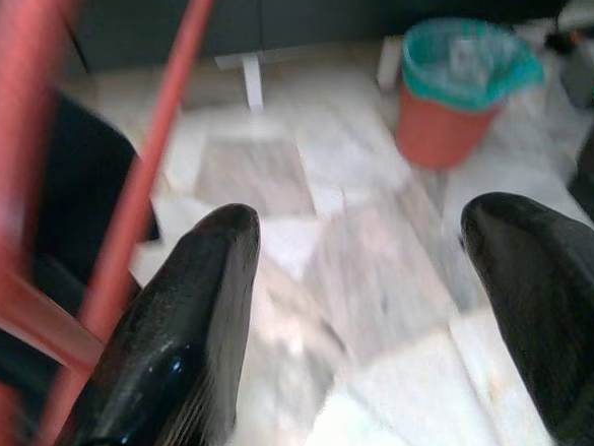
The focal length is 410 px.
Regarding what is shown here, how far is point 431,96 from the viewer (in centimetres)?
81.1

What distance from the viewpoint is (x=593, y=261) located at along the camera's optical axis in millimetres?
62

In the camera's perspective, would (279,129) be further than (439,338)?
Yes

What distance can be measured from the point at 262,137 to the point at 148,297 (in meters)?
1.01

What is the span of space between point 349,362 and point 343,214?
319 mm

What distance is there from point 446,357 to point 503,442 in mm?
149

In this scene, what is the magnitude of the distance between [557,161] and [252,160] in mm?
758

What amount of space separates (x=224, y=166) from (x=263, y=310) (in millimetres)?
381

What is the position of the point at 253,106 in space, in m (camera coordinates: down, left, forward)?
(-0.306, 0.114, 1.077)

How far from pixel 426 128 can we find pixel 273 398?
627mm

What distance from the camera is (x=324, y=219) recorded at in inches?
35.44

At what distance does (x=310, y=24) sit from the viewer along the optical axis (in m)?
0.87

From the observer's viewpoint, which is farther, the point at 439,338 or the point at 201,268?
the point at 439,338

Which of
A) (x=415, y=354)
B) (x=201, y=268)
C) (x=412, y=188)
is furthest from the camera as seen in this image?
(x=412, y=188)

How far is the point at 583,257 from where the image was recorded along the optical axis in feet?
0.21

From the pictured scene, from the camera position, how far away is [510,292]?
0.264ft

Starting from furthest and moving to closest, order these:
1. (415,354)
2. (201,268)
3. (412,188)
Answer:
(412,188)
(415,354)
(201,268)

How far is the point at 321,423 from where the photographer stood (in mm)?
674

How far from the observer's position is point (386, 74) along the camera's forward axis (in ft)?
3.69

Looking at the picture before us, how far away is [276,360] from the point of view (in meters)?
0.73

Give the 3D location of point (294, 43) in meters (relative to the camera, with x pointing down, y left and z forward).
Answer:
(-0.394, 0.004, 0.894)

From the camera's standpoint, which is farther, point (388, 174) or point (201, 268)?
point (388, 174)

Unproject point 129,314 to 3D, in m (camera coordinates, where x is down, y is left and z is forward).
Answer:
(0.013, 0.024, 0.059)
